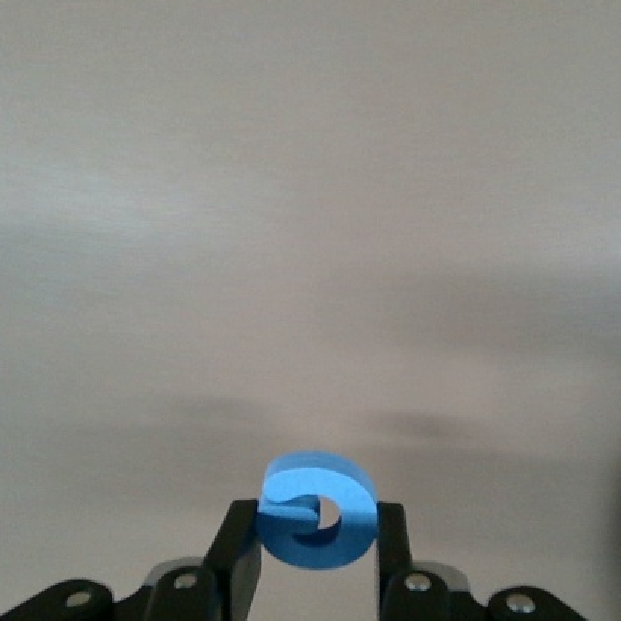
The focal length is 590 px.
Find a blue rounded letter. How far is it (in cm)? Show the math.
Position in the image: (315, 512)
Edges: (258, 510), (377, 510)
Apparent span = 377 - 258 = 119 px
True span ~ 3.0 cm
Distance = focal length * true span / apparent span = 590 * 3.0 / 119 = 14.9 cm
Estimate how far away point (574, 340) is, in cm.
21.9
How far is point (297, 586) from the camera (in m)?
0.234
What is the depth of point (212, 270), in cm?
21.8
